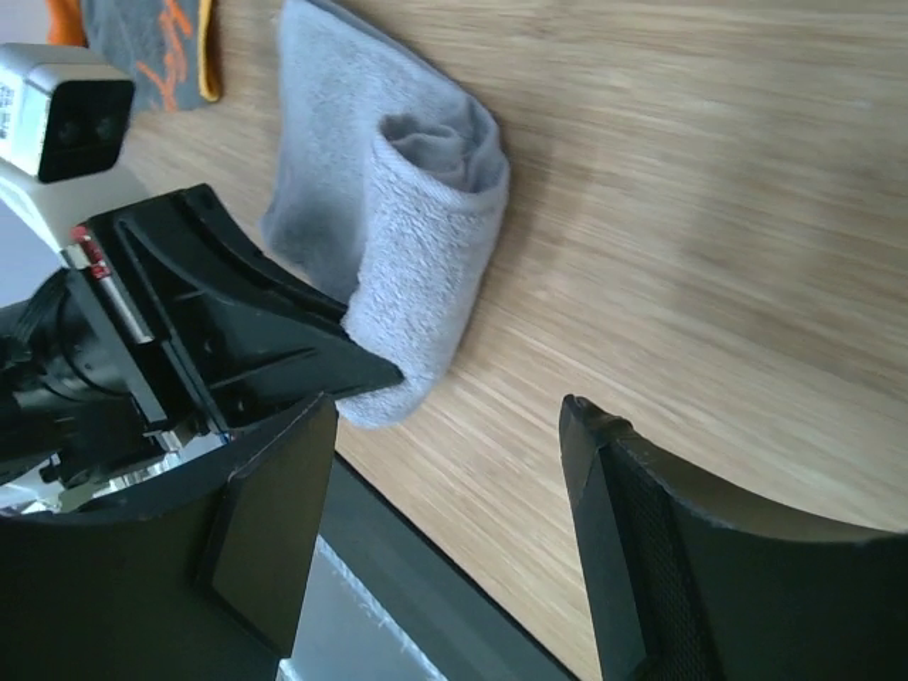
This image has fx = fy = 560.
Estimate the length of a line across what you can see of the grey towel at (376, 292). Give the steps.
True size ≈ 15.9 cm
Endpoints: (364, 426), (399, 45)
Size in pixels = √((399 − 364)² + (426 − 45)²) = 383 px
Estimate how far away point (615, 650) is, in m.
0.104
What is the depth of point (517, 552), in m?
0.271
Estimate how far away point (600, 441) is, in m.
0.116
